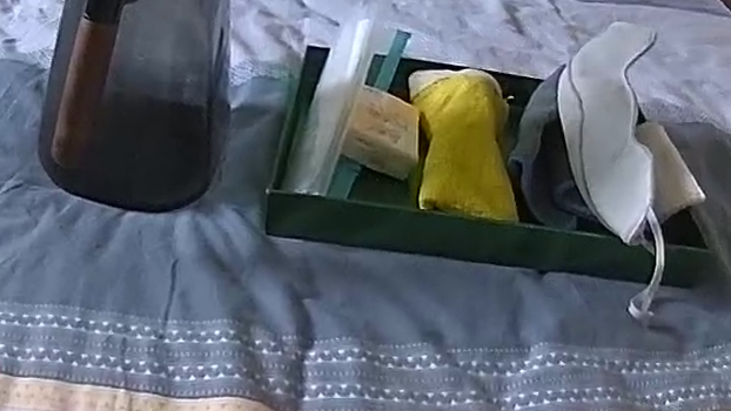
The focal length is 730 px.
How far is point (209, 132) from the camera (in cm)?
48.8
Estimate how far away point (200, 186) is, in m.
0.496
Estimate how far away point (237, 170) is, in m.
0.518
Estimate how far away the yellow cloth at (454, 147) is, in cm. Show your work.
Actual size ≈ 5.8 cm
Edges: (424, 149), (505, 144)
Size in pixels = √((505 − 424)² + (149 − 144)²) = 81 px
Distance = focal length × actual size ÷ size in pixels = 730 × 5.8 ÷ 81 = 52.3 cm
